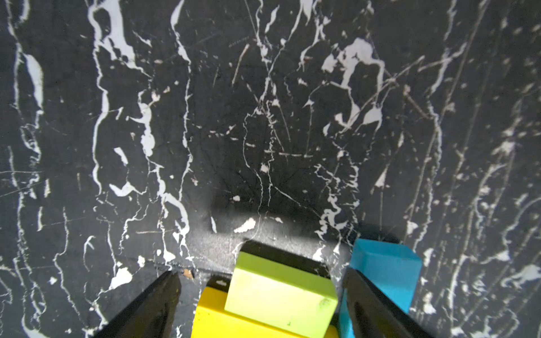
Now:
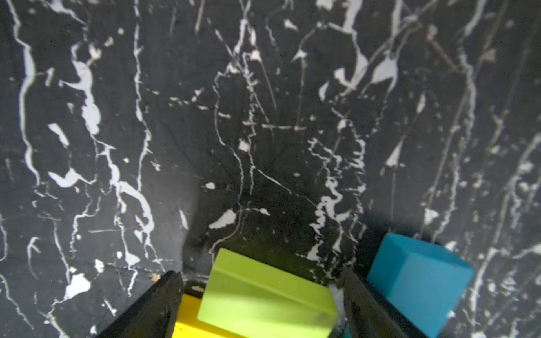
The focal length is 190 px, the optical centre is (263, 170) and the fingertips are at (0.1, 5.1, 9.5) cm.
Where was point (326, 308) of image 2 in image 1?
[329, 297]
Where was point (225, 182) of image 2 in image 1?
[249, 196]
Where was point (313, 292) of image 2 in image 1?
[318, 285]
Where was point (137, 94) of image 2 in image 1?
[184, 127]
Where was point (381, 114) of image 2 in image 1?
[370, 147]
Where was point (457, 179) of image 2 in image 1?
[431, 198]
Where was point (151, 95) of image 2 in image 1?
[195, 129]
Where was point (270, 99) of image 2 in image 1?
[285, 134]
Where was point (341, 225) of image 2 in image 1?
[340, 232]
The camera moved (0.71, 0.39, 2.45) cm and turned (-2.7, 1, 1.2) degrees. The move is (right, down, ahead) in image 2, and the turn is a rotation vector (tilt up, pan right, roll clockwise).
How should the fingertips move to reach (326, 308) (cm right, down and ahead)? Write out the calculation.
In image 1: (329, 297)
Lens distortion: small
Corrected for the turn = (329, 297) rotated by (2.7, -1, -1.2) degrees = (326, 282)
Shift in y = 282 − 308 = -26 px
Pixels from centre = 282 − 170 = 112 px
Depth = (focal length × move down − pixels from centre × move ahead) ÷ shift = (190 × 0.39 − 112 × 2.45) ÷ (-26) = (74.1 − 274.4) ÷ (-26) = -200.3 ÷ (-26) = 7.7 cm
Right of the camera ≈ 2.6 cm
Down from the camera ≈ 5.2 cm
From the fingertips = (right, down, depth) − fingertips = (2.6, 5.2, 7.7) − (0.1, 5.1, 9.5) = (2.5, 0.1, -1.8) cm
Would closing now pinch that exact spot? maybe
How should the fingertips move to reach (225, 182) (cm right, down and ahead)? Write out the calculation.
In image 1: (249, 196)
Lens distortion: small
Corrected for the turn = (249, 196) rotated by (2.7, -1, -1.2) degrees = (246, 187)
Shift in x = 246 − 225 = 21 px
Pixels from centre = 246 − 263 = -17 px
Depth = (focal length × move right − pixels from centre × move ahead) ÷ shift = (190 × 0.71 − (-17) × 2.45) ÷ 21 = (134.9 − (-41.65)) ÷ 21 = 176.55 ÷ 21 = 8.4 cm
Right of the camera = (x − centre x) × depth ÷ focal length = (225 − 263) × 8.4 ÷ 190 = -1.7 cm
Down from the camera = (y − centre y) × depth ÷ focal length = (182 − 170) × 8.4 ÷ 190 = 0.5 cm
From the fingertips = (right, down, depth) − fingertips = (-1.7, 0.5, 8.4) − (0.1, 5.1, 9.5) = (-1.8, -4.6, -1.1) cm
Would closing now pinch that exact spot? no
